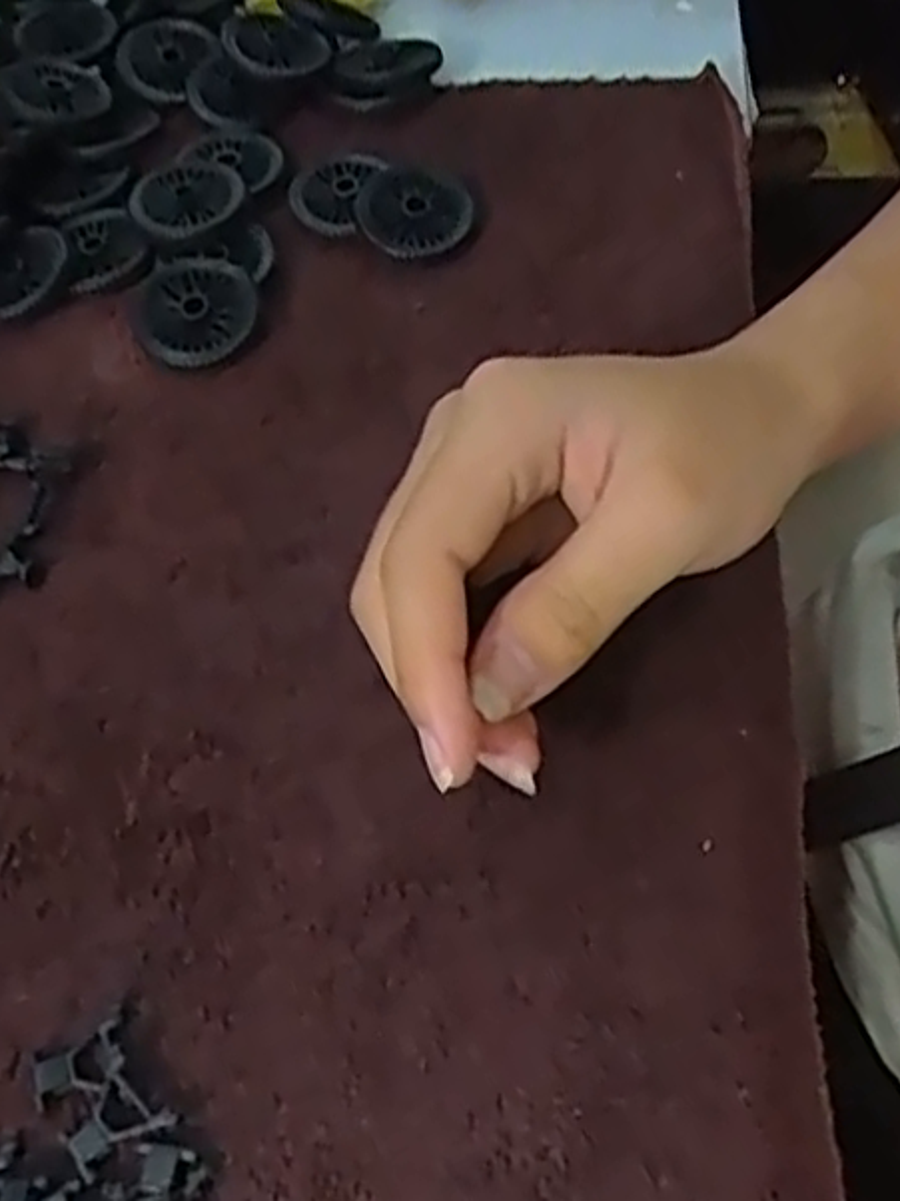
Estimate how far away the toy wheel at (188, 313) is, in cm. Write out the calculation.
Edge pixels: (132, 312), (259, 312)
True size ≈ 3.8 cm
Apparent size = 259 - 132 = 127 px
Focal length ≈ 1230 px
Depth = focal length · true size / apparent size = 1230 · 3.8 / 127 = 36.8 cm
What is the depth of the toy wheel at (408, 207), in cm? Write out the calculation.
Edge pixels: (355, 212), (477, 212)
True size ≈ 3.9 cm
Apparent size = 477 - 355 = 122 px
Depth = focal length · true size / apparent size = 1230 · 3.9 / 122 = 39.3 cm
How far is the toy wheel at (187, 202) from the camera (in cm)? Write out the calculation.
Edge pixels: (128, 199), (246, 199)
True size ≈ 3.7 cm
Apparent size = 246 - 128 = 118 px
Depth = focal length · true size / apparent size = 1230 · 3.7 / 118 = 38.6 cm
